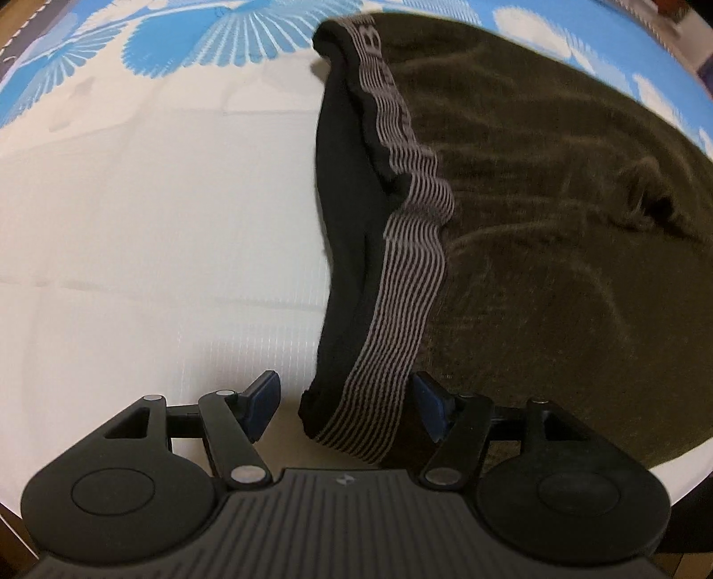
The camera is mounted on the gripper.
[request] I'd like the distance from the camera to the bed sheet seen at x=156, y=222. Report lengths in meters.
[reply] 0.182 m
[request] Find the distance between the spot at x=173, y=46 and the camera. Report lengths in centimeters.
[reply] 22.5 cm
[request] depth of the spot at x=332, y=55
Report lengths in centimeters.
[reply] 18.7 cm
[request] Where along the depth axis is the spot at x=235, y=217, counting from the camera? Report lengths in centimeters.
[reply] 18.8 cm
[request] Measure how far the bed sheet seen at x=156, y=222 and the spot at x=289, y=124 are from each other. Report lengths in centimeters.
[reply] 11.3 cm
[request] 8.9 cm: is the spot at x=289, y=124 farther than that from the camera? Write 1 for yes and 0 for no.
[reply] 1
